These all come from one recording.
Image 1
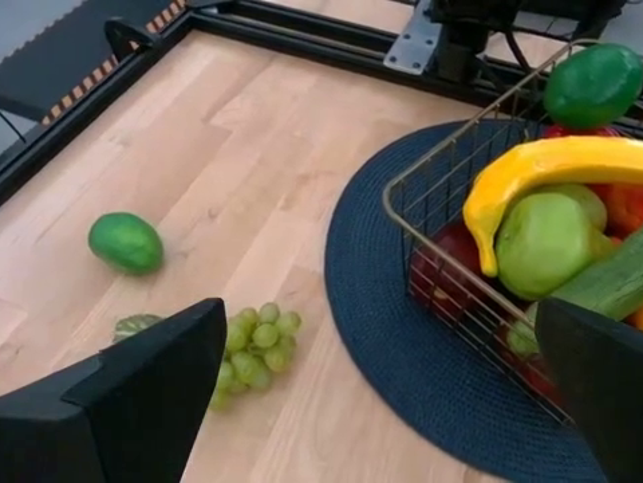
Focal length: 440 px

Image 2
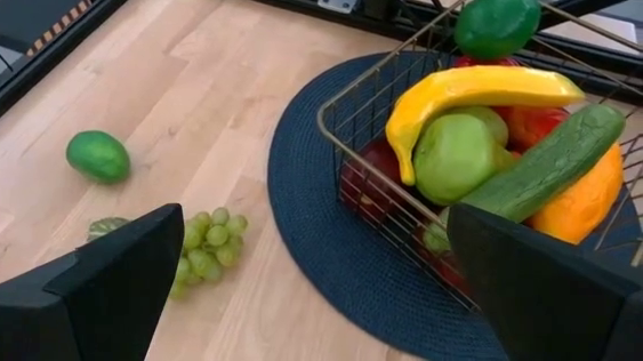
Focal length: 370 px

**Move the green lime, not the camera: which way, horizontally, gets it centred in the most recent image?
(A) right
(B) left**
A

